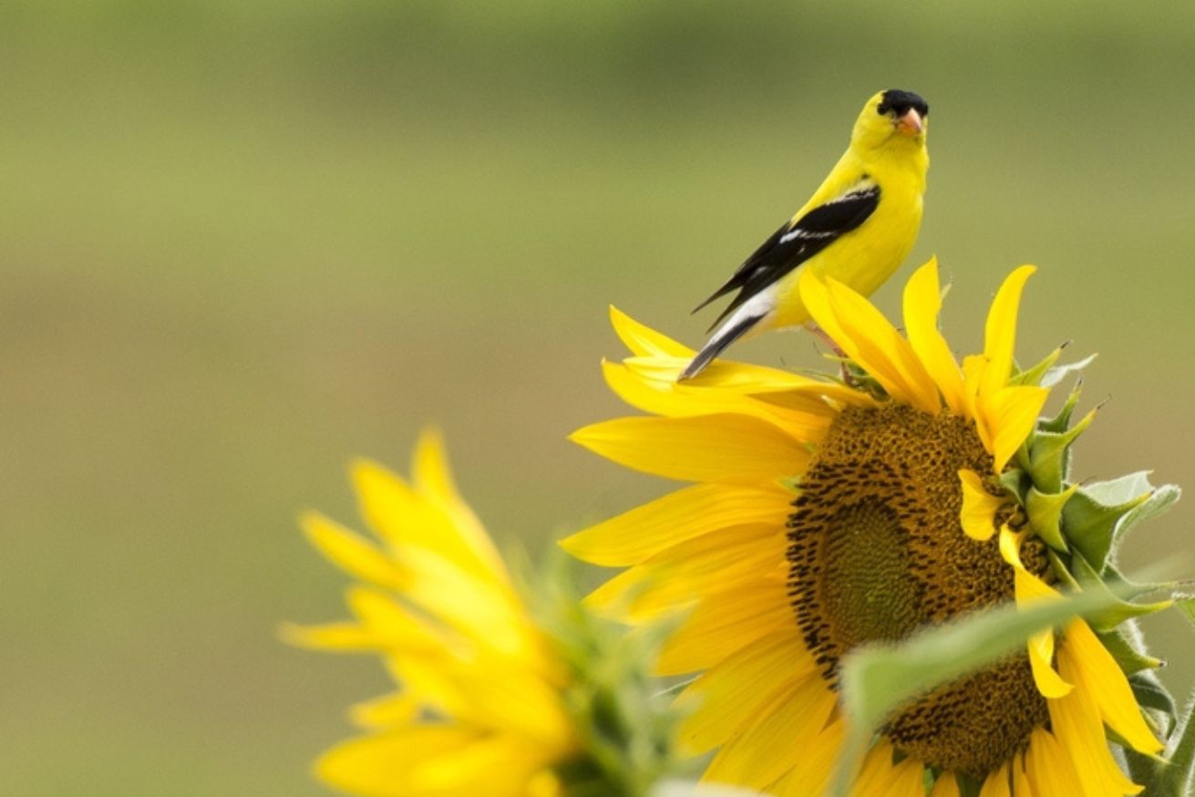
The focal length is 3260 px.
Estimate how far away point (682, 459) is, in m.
0.78
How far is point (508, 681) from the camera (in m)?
0.48
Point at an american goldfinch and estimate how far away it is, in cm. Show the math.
Pixel: (835, 226)
Endpoints: (688, 377), (926, 104)
Size in pixels = sqrt((926 - 688)**2 + (377 - 104)**2) = 362 px
True size ~ 13.0 cm
Depth = focal length * true size / size in pixels = 3260 * 13.0 / 362 = 117.1 cm
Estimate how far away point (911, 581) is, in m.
0.79
